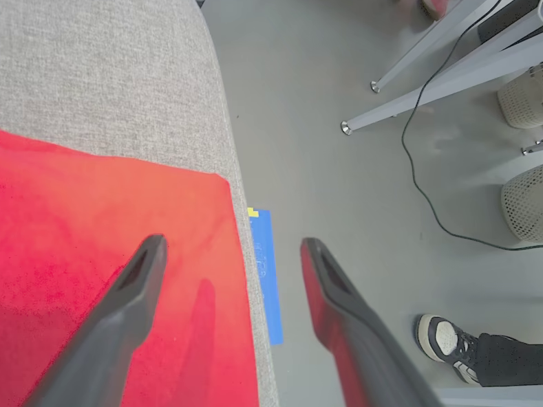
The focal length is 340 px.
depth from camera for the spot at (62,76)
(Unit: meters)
0.179 meters
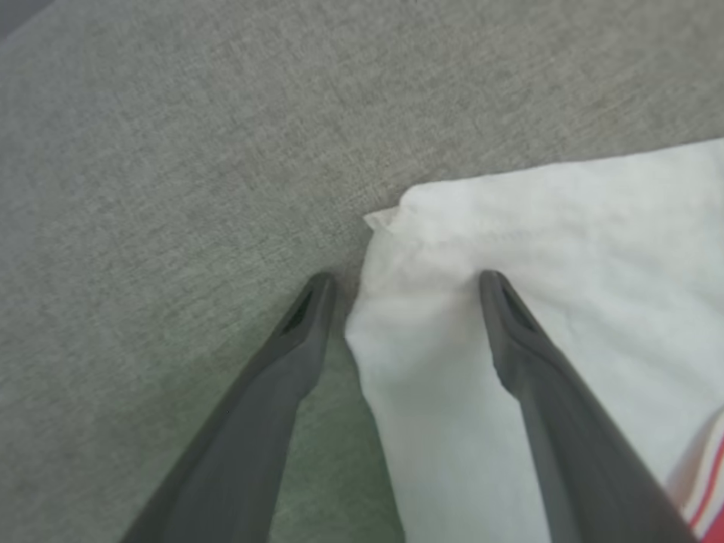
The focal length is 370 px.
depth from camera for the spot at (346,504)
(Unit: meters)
0.095 meters
